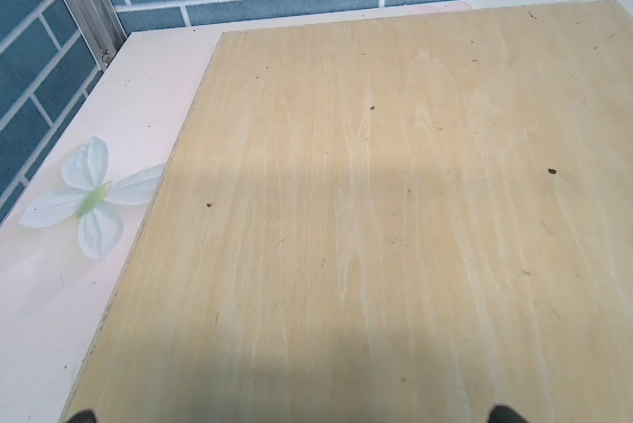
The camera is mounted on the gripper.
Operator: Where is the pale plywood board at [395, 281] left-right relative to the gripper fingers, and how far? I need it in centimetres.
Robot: 4.7 centimetres to the right or so.
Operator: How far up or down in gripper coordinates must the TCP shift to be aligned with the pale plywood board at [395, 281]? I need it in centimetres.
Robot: Go 2.6 centimetres down.
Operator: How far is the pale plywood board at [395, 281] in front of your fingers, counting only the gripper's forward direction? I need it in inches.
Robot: It's 3.1 inches.
